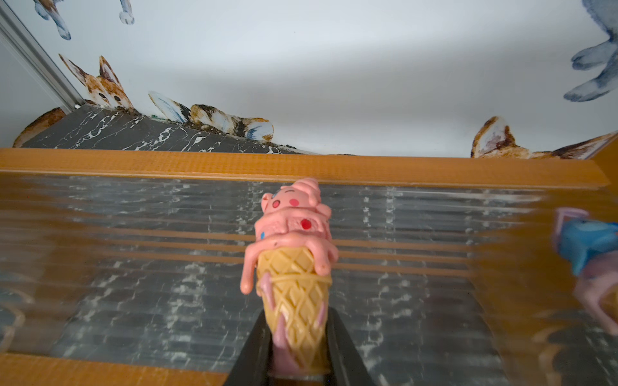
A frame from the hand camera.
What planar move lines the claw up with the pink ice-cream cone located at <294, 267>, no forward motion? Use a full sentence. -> Aligning the claw with the pink ice-cream cone located at <294, 267> in the tool frame takes 0.2 centimeters to the left and 3.2 centimeters up.
